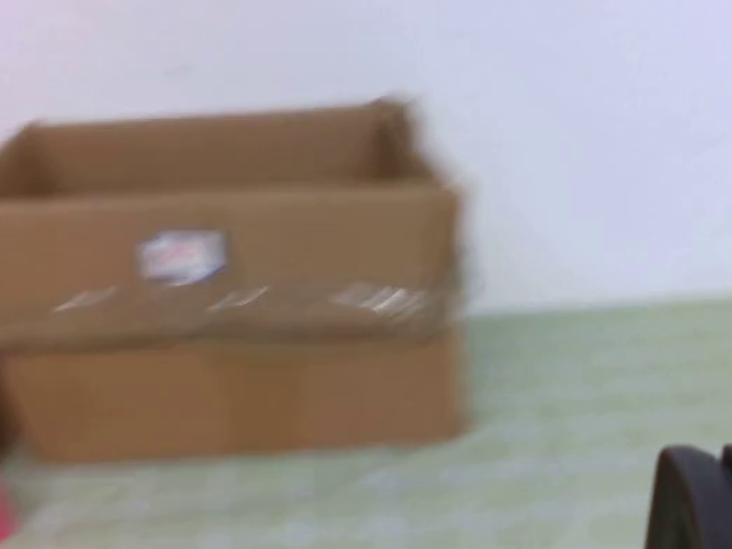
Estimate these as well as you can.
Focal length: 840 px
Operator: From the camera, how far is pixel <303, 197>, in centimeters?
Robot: Around 44.1 cm.
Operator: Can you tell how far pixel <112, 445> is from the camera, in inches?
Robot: Close to 20.5 in.
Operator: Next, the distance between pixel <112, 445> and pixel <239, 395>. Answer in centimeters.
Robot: They're about 8.6 cm apart.
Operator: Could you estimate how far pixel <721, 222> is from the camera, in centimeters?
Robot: It's about 65.3 cm away.
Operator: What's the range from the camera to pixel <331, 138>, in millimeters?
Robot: Its depth is about 609 mm.
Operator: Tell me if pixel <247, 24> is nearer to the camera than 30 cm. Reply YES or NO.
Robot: NO
